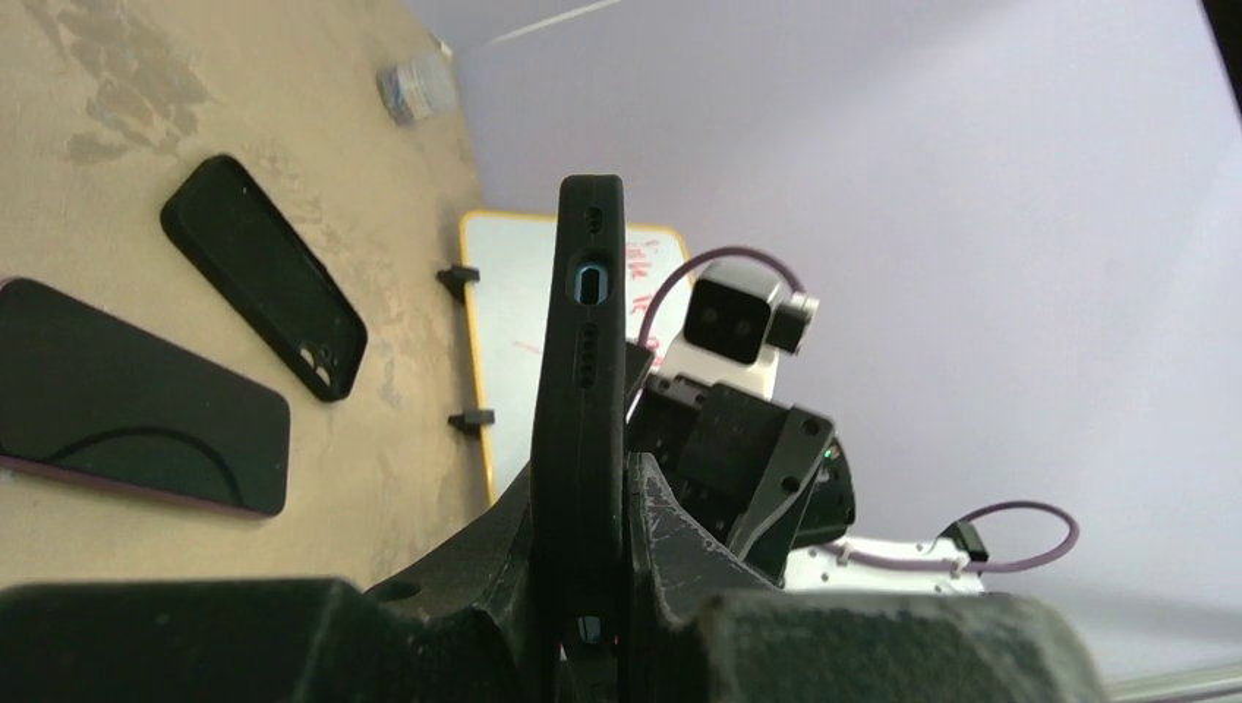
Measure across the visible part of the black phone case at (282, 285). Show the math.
Physical size ≈ 15.4 cm
Opposite edges: (186, 181), (358, 366)
Apparent size = √((358 − 186)² + (366 − 181)²) = 253 px
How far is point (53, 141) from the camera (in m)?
0.265
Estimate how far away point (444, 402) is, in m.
0.578
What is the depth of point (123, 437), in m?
0.255
